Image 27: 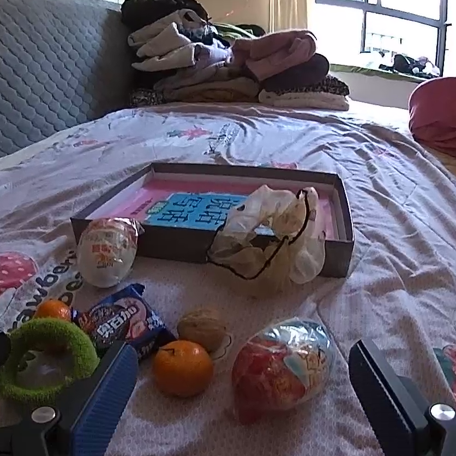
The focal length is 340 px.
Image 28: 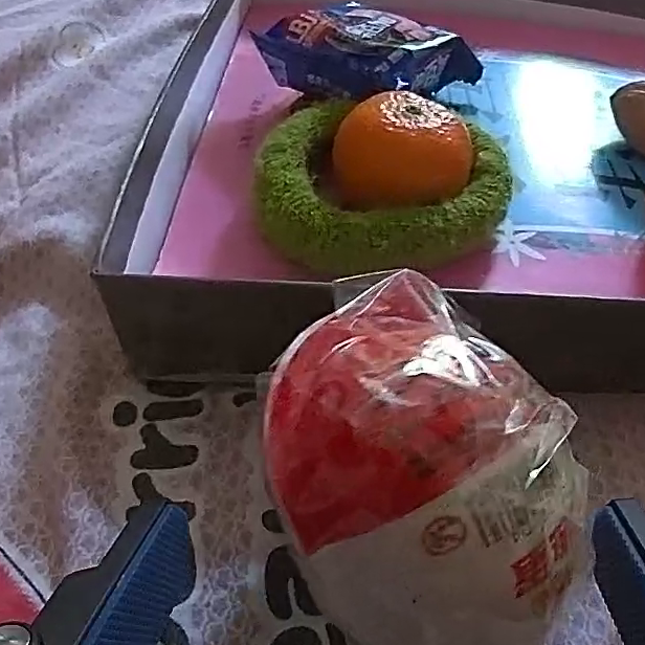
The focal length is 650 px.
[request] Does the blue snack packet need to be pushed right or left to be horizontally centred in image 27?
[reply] Right
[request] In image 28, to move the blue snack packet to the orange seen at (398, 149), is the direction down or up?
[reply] Down
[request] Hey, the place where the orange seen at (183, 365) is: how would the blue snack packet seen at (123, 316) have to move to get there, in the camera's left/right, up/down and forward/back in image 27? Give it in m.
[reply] Right 0.051 m, then down 0.022 m, then back 0.036 m
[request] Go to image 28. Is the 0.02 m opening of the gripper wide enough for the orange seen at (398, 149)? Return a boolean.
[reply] False
